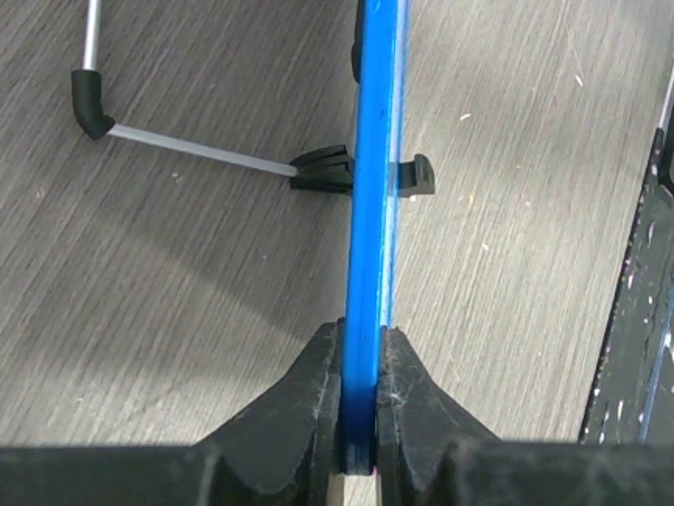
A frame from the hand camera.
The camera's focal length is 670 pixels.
Now find how far point column 235, row 21 is from point column 648, row 358. Measure in centimeters. Just the number.
36.9
Give the depth of point column 235, row 21 relative to the camera. Measure in centimeters. Just the number.
30.9
Range to point column 231, row 137 (centimeters)? Just the number.
30.2
please estimate depth for point column 648, row 358
Measure in centimeters. Just the number.
47.8
